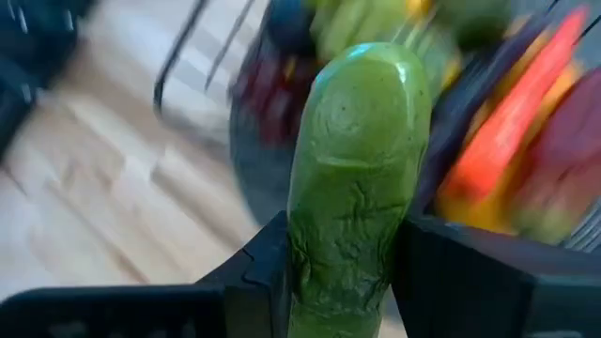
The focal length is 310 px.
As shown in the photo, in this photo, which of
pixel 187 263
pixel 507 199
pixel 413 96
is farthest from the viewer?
pixel 187 263

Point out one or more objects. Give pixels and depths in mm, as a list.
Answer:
- long green bumpy-skinned cucumber [352, 178]: 76 mm
- red chilli [512, 141]: 184 mm

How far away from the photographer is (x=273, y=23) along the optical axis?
21.7 cm

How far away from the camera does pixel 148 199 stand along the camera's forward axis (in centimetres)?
35.0

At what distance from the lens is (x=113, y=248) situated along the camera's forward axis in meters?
0.355

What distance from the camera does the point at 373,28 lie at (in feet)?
0.532

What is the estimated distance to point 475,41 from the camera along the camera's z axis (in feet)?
0.676

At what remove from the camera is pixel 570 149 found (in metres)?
0.174

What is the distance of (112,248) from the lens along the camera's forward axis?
356 mm

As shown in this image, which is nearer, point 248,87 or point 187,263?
point 248,87

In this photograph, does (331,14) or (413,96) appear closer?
(413,96)

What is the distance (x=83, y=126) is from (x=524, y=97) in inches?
18.58

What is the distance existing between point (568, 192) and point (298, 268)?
6.81 inches

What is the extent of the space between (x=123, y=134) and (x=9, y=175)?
0.648 ft

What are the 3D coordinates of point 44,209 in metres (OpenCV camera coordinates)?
(-0.341, 0.053, 0.392)

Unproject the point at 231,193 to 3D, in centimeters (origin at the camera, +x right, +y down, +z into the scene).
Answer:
(-7.9, 2.6, 32.2)

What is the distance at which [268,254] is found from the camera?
0.068 metres

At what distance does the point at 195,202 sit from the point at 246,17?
0.707 ft
